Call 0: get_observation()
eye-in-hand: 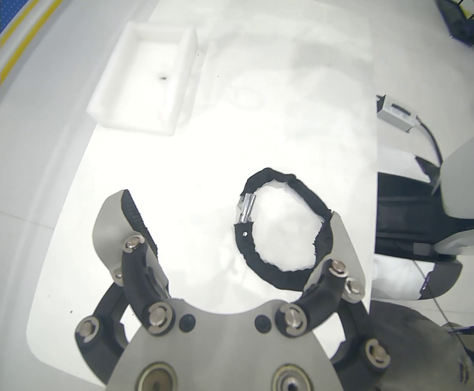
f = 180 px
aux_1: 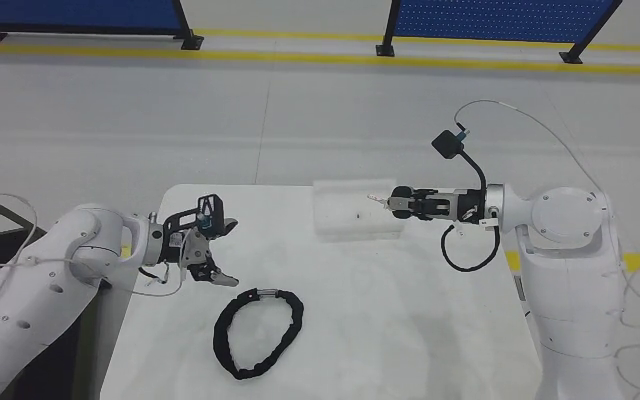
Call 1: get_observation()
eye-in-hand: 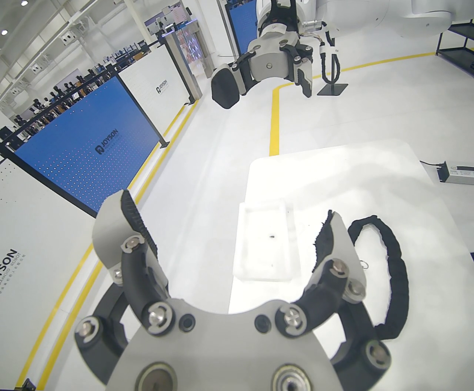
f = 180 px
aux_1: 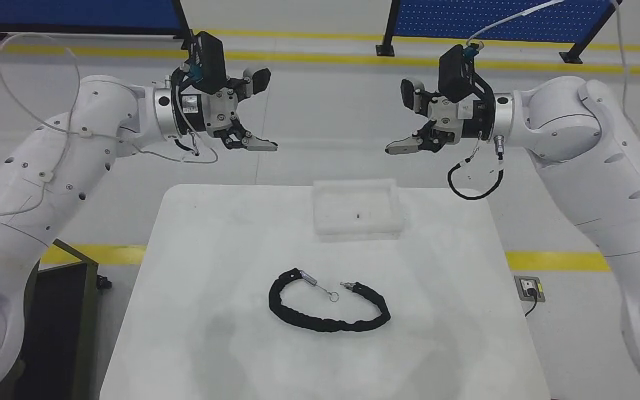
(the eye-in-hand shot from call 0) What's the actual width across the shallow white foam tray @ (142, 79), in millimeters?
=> 170 mm
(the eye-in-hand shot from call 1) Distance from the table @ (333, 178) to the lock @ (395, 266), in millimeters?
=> 330 mm
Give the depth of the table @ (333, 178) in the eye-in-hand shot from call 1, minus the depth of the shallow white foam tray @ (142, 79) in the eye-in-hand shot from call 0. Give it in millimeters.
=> 259 mm
